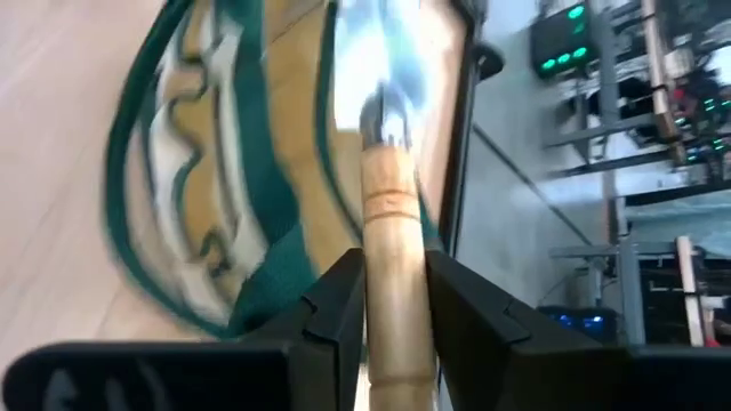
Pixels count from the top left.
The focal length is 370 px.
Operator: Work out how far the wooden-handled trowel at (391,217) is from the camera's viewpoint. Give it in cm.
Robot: 9.7 cm from the camera.
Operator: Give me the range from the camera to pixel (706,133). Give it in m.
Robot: I'd estimate 2.662 m.
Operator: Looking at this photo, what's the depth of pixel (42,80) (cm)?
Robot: Its depth is about 19.8 cm.
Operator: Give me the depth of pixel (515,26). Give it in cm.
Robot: Looks like 316.2 cm.
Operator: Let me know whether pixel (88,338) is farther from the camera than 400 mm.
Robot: No
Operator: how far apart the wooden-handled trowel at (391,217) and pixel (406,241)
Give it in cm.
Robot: ~0.7 cm
